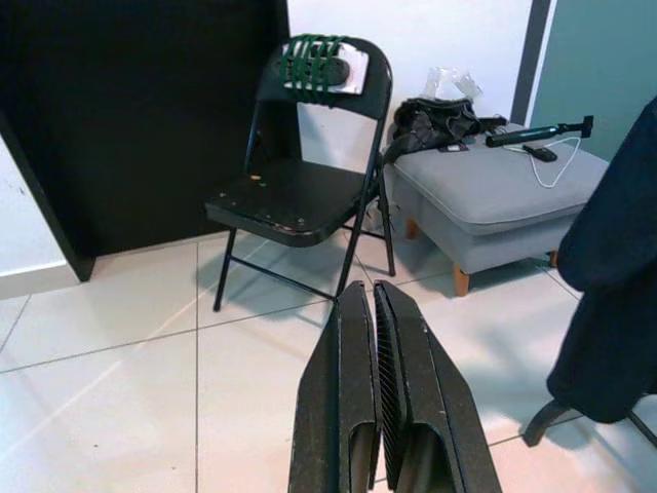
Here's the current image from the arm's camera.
1. How far back from the lens is pixel (452, 159) in centimetres?
~113.5 cm
2. At what distance from the camera does pixel (191, 293) appear in centimetres?
~122.9 cm
3. How far from the camera would you say pixel (451, 88) is in centimetres?
~119.3 cm
4. Length of the straight line joining pixel (53, 218) and pixel (452, 159) in centimetres?
~113.1 cm
5. Could you estimate how much farther pixel (53, 218) is from the camera than pixel (473, 215) in centimetres?
~22.6 cm
